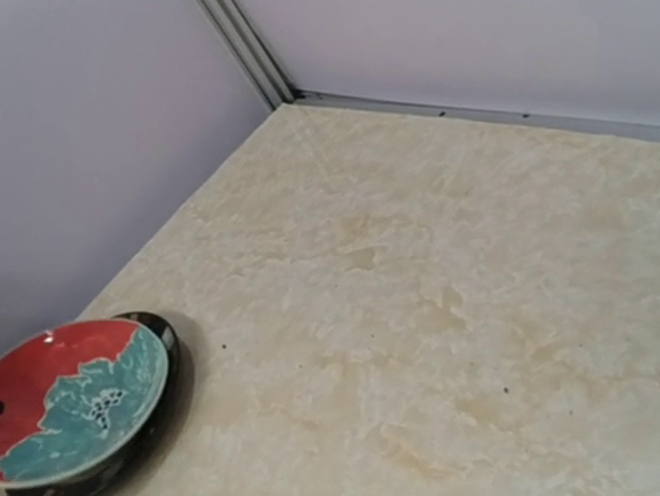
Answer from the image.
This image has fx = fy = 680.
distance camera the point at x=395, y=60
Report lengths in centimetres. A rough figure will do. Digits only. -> 75
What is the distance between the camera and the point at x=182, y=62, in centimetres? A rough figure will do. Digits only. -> 86
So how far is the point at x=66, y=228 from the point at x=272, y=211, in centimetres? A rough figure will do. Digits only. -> 27
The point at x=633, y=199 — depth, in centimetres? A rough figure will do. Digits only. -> 50
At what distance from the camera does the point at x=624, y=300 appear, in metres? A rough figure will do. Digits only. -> 0.44
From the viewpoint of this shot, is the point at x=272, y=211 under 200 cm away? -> Yep
